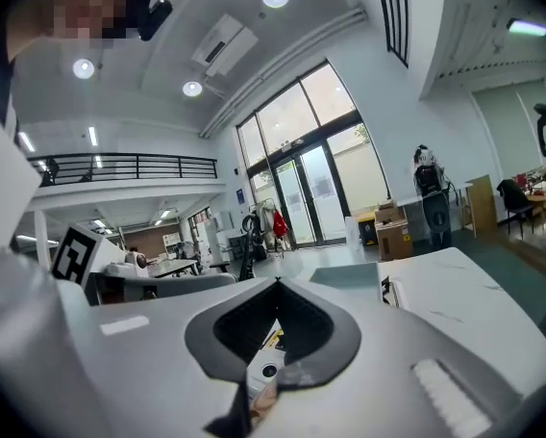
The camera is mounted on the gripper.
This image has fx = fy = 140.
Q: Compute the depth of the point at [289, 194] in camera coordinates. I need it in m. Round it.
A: 3.77 m.
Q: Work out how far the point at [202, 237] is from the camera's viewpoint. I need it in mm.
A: 6087 mm.
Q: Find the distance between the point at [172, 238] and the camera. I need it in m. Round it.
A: 5.95 m.
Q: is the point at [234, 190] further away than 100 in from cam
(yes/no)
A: Yes.
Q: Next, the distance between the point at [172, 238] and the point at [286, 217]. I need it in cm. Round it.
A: 548 cm.
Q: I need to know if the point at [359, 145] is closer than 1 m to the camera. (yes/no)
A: No.
